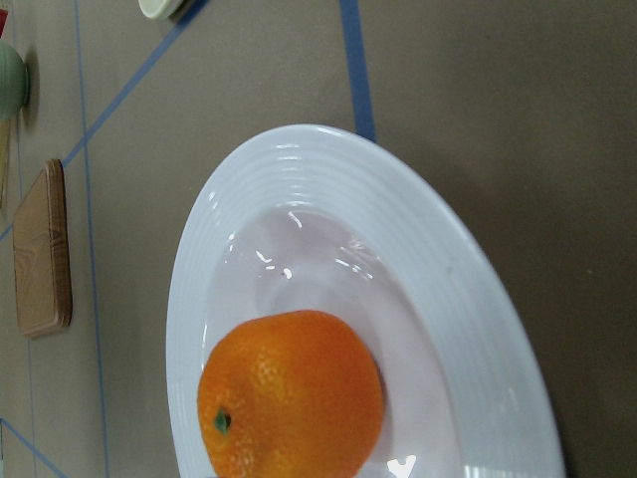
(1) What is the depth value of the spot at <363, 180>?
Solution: 151 mm.
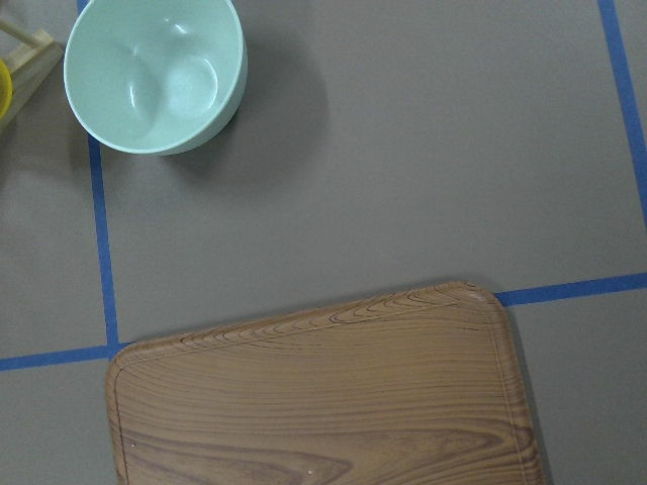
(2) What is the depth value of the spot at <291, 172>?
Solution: 360 mm.
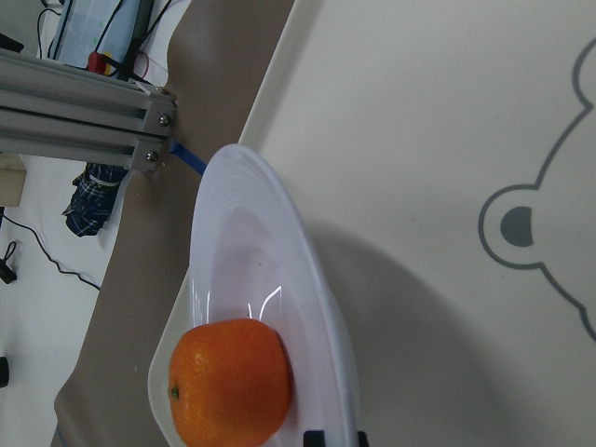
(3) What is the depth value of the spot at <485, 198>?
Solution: 190 mm.
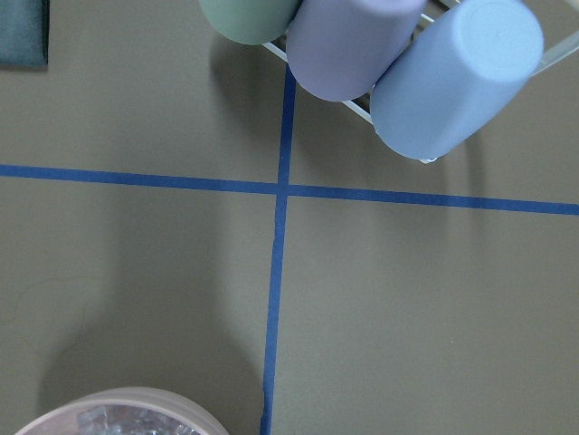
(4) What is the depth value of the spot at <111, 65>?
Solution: 371 mm.
